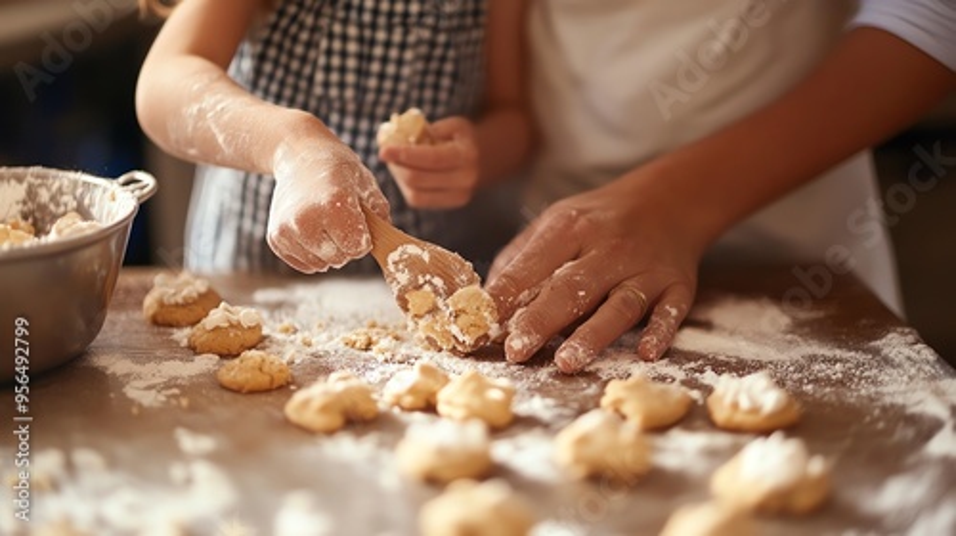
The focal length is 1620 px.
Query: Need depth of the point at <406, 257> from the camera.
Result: Approx. 98.6cm.
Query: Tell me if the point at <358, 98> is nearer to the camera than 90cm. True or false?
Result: False.
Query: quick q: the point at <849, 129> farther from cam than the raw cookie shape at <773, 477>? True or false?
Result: True.
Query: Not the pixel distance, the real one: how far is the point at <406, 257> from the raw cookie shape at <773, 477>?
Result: Approx. 27.5cm.
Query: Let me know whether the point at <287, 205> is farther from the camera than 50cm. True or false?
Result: True.
